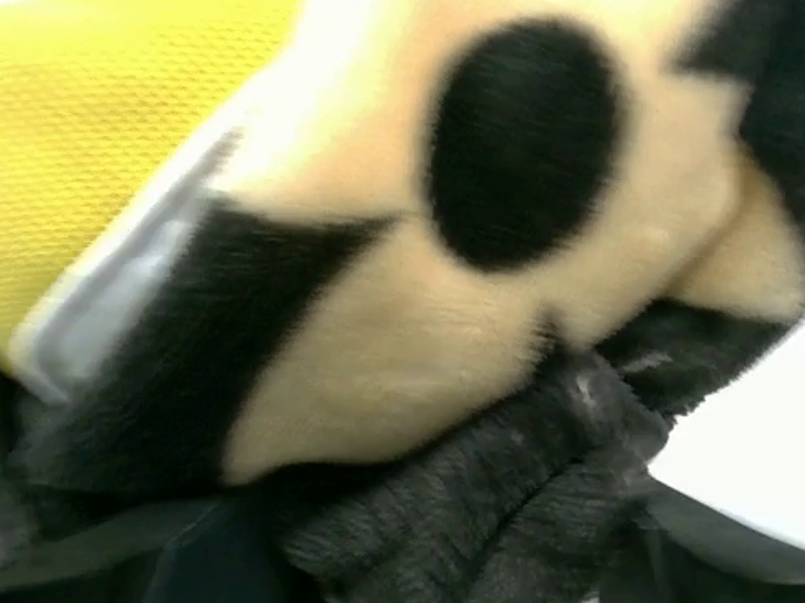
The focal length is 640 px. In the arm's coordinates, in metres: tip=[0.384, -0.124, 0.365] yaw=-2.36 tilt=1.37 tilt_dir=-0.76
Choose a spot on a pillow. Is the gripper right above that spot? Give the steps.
Pillow: at (79, 151)
Where the gripper would land: (436, 441)
Gap right in the picture ≈ -0.040 m
Gap up in the picture ≈ 0.017 m
Picture right, in the arm's axes = (cos(yaw), sin(yaw)) = (cos(-2.36), sin(-2.36)) = (-0.710, -0.704)
Picture up, in the arm's axes = (-sin(yaw), cos(yaw)) = (0.704, -0.710)
Move = gap right × picture right + gap up × picture up = -0.040 × (-0.710, -0.704) + 0.017 × (0.704, -0.710) = (0.040, 0.016) m
Target = tip + move = (0.384, -0.124) + (0.040, 0.016) = (0.424, -0.108) m
Distance to move = √(0.040² + 0.016²) = 0.043 m
Lined up (within 0.02 m)? 0.043 ≥ 0.02, so no
